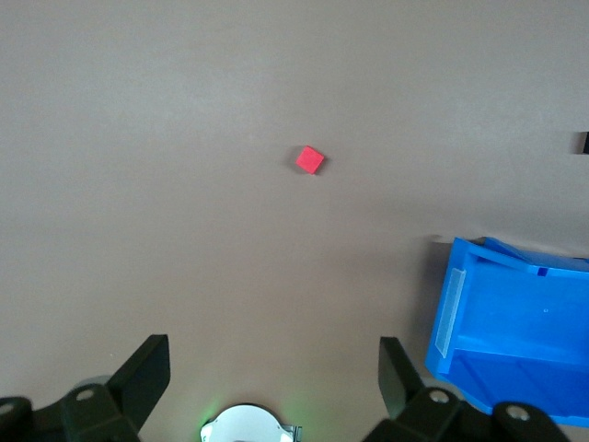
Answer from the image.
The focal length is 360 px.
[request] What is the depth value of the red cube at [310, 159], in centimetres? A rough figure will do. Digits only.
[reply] 56
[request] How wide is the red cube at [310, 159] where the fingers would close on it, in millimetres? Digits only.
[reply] 36
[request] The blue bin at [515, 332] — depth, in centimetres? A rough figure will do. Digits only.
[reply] 64
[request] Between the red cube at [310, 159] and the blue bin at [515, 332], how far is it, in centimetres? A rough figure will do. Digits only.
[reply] 49
